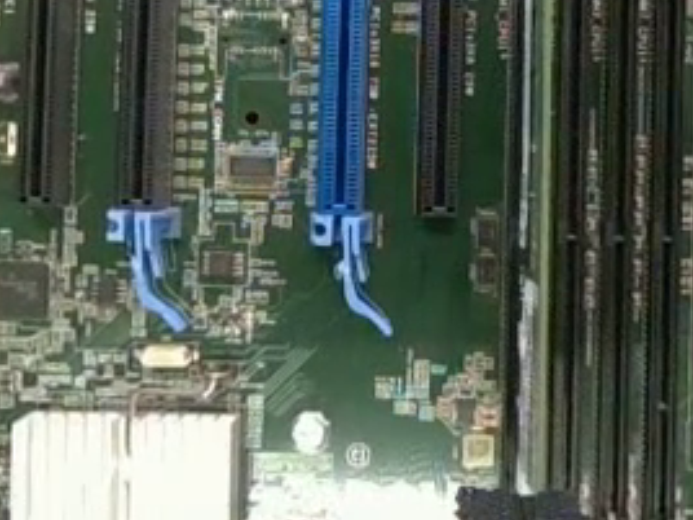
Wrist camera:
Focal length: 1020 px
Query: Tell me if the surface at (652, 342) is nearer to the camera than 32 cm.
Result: yes
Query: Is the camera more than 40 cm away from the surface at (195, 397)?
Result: no
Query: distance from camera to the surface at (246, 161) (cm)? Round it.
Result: 22 cm
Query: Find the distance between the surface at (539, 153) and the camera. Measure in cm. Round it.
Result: 21 cm
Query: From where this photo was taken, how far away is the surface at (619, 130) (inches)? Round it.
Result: 8 in
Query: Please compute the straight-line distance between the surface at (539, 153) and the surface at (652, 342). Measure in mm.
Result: 48 mm
